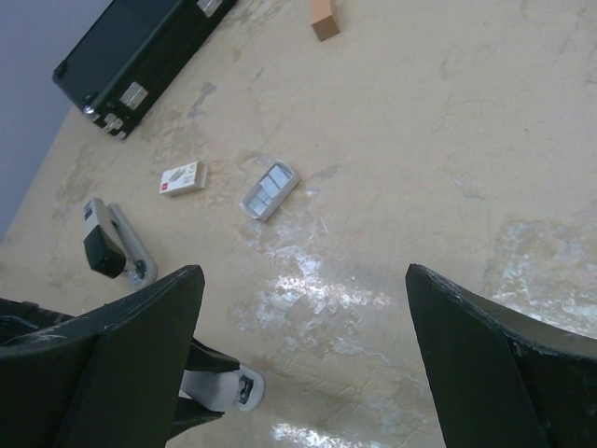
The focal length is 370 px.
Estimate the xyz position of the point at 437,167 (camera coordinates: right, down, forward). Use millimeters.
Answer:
(106, -50, 295)

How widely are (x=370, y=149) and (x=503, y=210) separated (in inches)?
4.86

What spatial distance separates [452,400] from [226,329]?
25.8cm

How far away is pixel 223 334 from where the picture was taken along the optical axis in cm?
32.9

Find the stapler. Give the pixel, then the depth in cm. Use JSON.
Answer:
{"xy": [112, 247], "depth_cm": 36.6}

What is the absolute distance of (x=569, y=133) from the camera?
0.849ft

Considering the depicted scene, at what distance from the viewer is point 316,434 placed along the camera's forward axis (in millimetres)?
261

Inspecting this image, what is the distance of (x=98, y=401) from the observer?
0.076 m

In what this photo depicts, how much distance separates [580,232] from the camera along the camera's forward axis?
9.19 inches

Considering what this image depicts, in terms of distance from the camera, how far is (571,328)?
21.7 cm

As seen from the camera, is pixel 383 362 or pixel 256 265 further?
pixel 256 265

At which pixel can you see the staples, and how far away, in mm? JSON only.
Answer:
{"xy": [270, 190], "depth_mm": 351}

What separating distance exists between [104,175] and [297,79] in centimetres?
31.5

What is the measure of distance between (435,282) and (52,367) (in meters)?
0.103

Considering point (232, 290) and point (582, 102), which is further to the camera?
point (232, 290)

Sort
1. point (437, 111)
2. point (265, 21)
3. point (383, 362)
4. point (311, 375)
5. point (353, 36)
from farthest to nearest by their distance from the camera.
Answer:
point (265, 21), point (353, 36), point (437, 111), point (311, 375), point (383, 362)

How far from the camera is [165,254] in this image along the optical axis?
1.321 feet

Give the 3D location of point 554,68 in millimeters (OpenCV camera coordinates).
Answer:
(193, -125, 281)

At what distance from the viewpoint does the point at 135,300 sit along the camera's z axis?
0.104 metres
